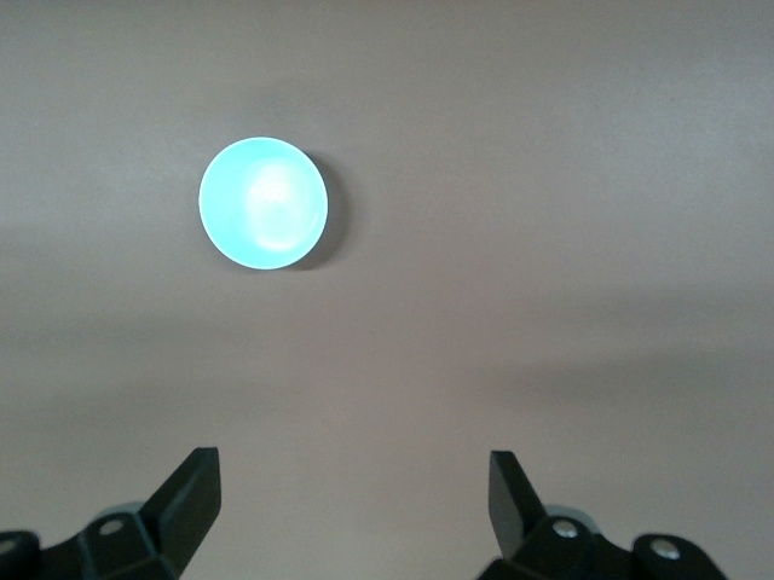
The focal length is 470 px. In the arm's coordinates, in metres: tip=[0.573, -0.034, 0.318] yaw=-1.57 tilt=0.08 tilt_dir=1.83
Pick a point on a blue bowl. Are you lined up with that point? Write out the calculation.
Blue bowl: pixel (261, 192)
Going straight down, the gripper lands at: (399, 307)
Error right in the picture ≈ -0.136 m
Error up in the picture ≈ 0.117 m
Picture right, in the arm's axes = (cos(yaw), sin(yaw)) = (cos(-1.57), sin(-1.57)) = (0.001, -1.000)
Picture up, in the arm's axes = (-sin(yaw), cos(yaw)) = (1.000, 0.001)
Move = error right × picture right + error up × picture up = -0.136 × (0.001, -1.000) + 0.117 × (1.000, 0.001) = (0.117, 0.136) m
Target = tip + move = (0.573, -0.034) + (0.117, 0.136) = (0.690, 0.102) m
Length of the move = √(0.117² + 0.136²) = 0.179 m
Lined up (within 0.02 m)? 0.179 ≥ 0.02, so no
